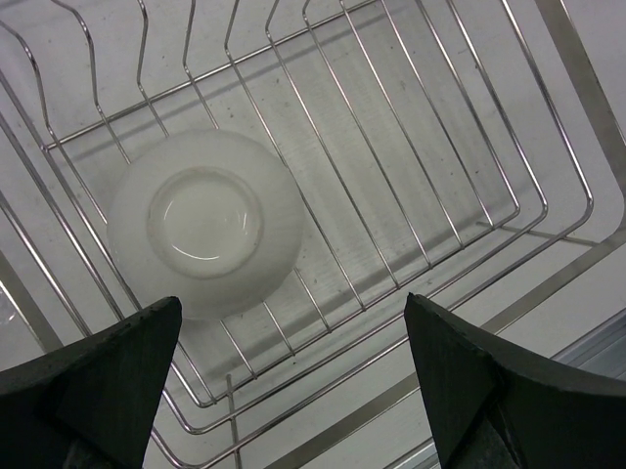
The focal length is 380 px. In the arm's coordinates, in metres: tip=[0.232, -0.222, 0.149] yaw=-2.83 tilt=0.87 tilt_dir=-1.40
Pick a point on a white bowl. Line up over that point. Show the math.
White bowl: pixel (207, 214)
Going straight down, the gripper lands at: (281, 282)
Gap right in the picture ≈ -0.039 m
Gap up in the picture ≈ 0.037 m
Picture right, in the arm's axes = (cos(yaw), sin(yaw)) = (cos(-2.83), sin(-2.83)) = (-0.952, -0.307)
Picture up, in the arm's axes = (-sin(yaw), cos(yaw)) = (0.307, -0.952)
Move = gap right × picture right + gap up × picture up = -0.039 × (-0.952, -0.307) + 0.037 × (0.307, -0.952) = (0.048, -0.023) m
Target = tip + move = (0.232, -0.222) + (0.048, -0.023) = (0.280, -0.245) m
Distance to move = √(0.048² + (-0.023)²) = 0.053 m
Lined up to begin with (within 0.02 m)? 0.053 ≥ 0.02, so no
